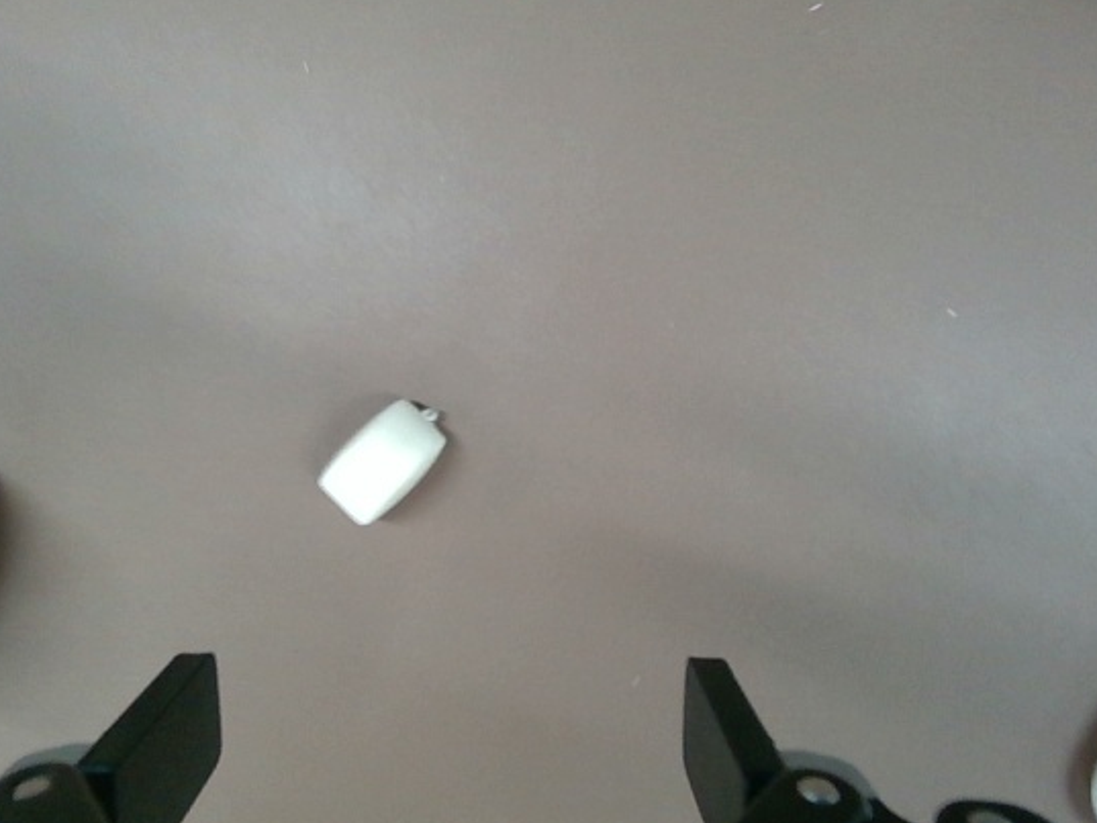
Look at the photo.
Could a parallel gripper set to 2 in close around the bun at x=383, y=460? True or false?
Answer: True
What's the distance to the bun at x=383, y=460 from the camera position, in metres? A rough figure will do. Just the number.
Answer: 0.39
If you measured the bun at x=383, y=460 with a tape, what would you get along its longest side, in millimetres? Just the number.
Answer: 68
